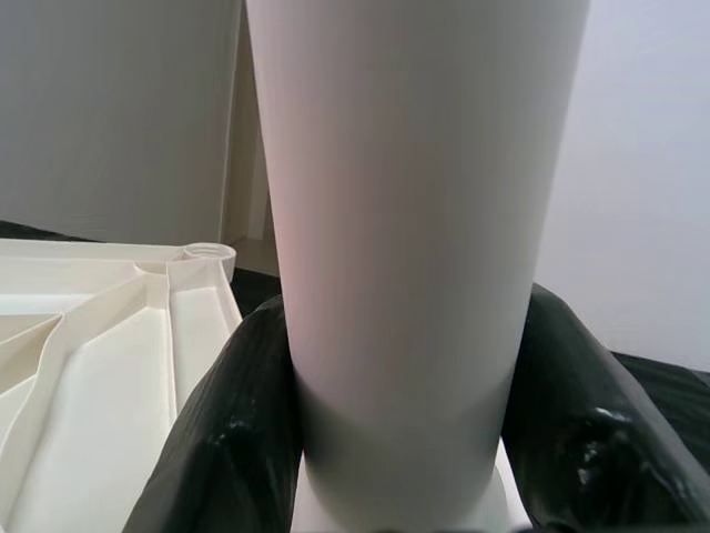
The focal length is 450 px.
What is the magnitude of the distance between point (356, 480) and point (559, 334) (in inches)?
1.47

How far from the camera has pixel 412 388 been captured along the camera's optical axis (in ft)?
0.198

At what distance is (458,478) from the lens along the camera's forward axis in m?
0.069

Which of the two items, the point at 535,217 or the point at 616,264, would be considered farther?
the point at 616,264

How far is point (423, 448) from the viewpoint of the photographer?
6.5cm

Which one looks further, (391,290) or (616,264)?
(616,264)

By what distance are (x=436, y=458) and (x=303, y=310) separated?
0.098ft

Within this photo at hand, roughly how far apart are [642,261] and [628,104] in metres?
0.173

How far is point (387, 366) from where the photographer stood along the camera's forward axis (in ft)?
0.194

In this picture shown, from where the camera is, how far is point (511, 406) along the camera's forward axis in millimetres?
69

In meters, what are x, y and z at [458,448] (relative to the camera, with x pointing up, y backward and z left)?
(-0.028, -0.066, -0.015)

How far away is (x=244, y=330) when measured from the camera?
0.070 meters

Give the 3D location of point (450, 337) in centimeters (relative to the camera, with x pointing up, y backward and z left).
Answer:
(-1.0, -5.8, -1.2)

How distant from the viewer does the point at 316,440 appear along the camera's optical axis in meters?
0.070

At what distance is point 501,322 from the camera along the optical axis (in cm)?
6.0

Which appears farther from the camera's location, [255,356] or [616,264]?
[616,264]

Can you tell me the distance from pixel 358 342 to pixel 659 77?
1.809ft
